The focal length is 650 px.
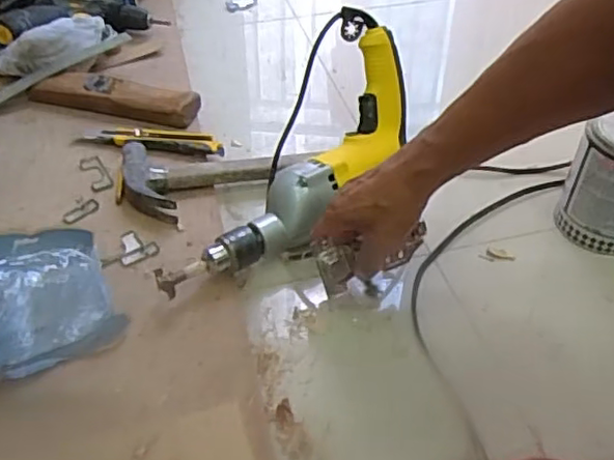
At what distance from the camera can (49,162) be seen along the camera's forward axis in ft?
2.656

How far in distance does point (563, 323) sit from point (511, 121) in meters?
0.267

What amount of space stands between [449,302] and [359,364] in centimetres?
12.0

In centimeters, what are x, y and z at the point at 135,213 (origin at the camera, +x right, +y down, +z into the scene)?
(-19.6, -1.8, 74.3)

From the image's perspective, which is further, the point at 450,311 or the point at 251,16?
the point at 251,16

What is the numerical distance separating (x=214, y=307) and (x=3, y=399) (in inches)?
7.94

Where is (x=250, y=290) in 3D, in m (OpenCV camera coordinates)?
(-0.058, 0.063, 0.671)

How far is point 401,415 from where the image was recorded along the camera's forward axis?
1.871 ft

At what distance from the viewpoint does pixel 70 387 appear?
56.3 centimetres

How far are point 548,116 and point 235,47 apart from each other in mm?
718

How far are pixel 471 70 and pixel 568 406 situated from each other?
0.834 meters

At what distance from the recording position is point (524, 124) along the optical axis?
1.521 feet

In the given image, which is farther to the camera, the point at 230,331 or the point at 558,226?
the point at 558,226

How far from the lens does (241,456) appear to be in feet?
1.610

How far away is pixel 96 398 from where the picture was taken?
1.830ft

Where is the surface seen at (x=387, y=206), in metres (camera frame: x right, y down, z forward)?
(0.067, -0.019, 0.540)

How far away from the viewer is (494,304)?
2.155 feet

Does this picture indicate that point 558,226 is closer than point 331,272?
No

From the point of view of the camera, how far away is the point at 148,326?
0.623 metres

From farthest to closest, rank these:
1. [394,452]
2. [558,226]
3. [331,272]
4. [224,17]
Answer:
[224,17] → [558,226] → [331,272] → [394,452]

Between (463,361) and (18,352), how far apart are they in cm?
40.1

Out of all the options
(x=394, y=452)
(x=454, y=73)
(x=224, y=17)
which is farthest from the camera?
(x=454, y=73)

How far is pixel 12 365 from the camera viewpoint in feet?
1.858
